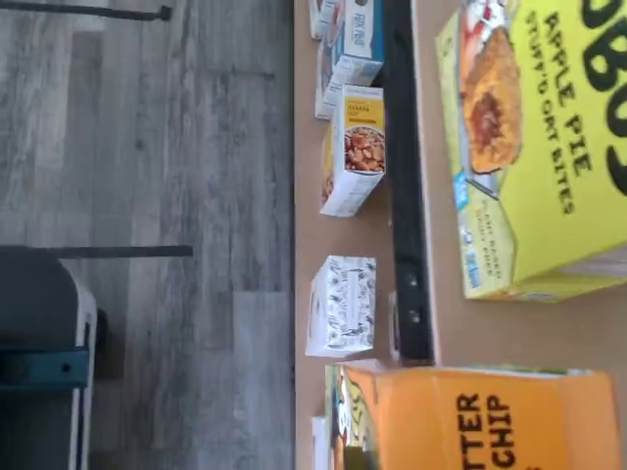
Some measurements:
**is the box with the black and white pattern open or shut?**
it looks shut.

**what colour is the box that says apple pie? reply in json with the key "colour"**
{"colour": "yellow"}

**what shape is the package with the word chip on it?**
a rectangular box

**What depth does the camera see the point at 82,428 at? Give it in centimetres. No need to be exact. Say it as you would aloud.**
Sixty-six centimetres

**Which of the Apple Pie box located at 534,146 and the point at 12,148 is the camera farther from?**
The point at 12,148

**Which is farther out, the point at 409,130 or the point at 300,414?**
The point at 300,414

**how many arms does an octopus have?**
eight arms

